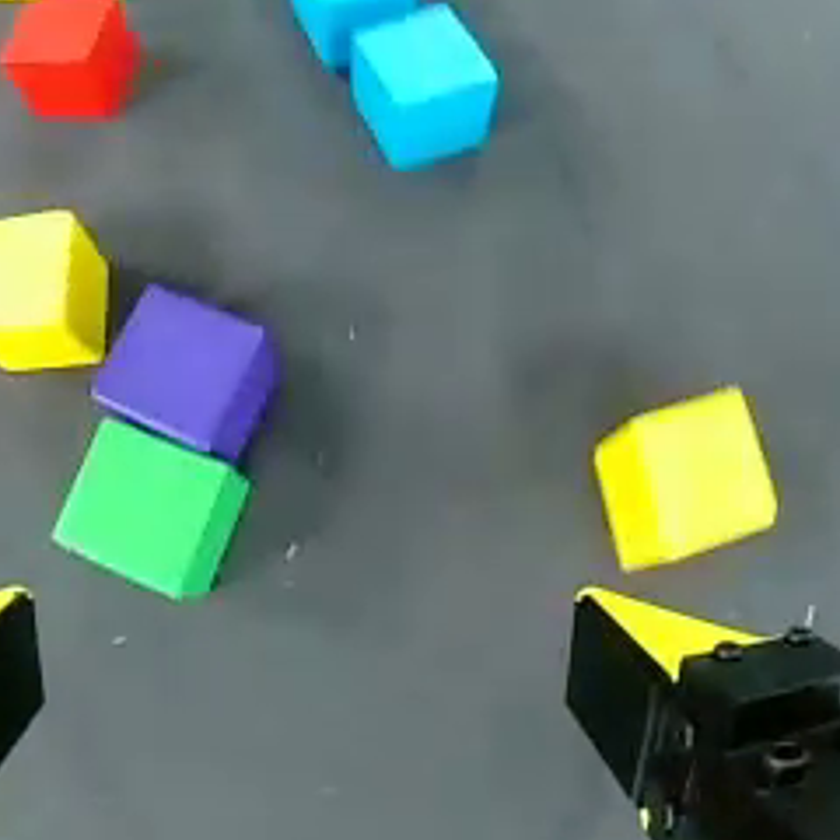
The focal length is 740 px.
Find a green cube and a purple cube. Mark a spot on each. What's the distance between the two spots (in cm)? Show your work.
Green cube: pixel (148, 516), depth ≈ 14.5 cm
Purple cube: pixel (187, 369), depth ≈ 15.5 cm
Difference across the image ≈ 3.1 cm
Depth difference = 15.5 - 14.5 = 1.0 cm
Straight-line distance = √(difference across the image² + depth difference²) = √(3.1² + 1.0²) = 3.3 cm
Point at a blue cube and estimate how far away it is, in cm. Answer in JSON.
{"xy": [428, 85], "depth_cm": 18.0}
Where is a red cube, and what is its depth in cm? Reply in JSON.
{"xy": [71, 50], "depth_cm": 19.2}
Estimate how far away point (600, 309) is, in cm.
18.8
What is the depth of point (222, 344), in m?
0.157
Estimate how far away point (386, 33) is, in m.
0.187
